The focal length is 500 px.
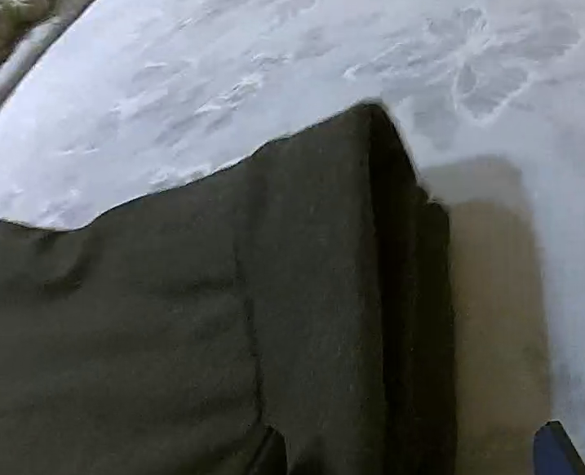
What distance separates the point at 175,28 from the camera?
1.832ft

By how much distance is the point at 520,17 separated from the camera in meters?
0.269

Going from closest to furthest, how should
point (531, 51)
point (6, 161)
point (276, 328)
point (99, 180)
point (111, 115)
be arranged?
point (276, 328) < point (531, 51) < point (99, 180) < point (111, 115) < point (6, 161)

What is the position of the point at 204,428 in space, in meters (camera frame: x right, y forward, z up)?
(-0.030, 0.150, -0.059)

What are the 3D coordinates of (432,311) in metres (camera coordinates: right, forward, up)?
(0.045, 0.157, -0.024)

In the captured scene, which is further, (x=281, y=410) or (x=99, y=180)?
(x=99, y=180)

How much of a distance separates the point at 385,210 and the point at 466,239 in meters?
0.047

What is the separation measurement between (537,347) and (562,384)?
15 millimetres

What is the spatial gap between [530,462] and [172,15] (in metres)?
0.654

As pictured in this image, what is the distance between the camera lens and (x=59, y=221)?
359 millimetres

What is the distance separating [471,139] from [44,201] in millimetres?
358

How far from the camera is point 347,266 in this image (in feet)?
0.447

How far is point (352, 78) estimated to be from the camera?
0.293 metres

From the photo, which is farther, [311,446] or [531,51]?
[531,51]

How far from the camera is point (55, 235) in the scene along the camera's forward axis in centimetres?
28.0

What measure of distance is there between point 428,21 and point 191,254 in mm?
227

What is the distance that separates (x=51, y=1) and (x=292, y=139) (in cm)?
132.6

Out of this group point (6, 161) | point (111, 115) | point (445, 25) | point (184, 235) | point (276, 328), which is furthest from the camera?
point (6, 161)

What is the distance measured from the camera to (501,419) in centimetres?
13.2

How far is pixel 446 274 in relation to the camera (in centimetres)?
17.0

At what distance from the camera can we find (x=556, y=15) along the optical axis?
0.846ft

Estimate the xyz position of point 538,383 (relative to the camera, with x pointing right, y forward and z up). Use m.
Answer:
(0.073, 0.134, -0.044)
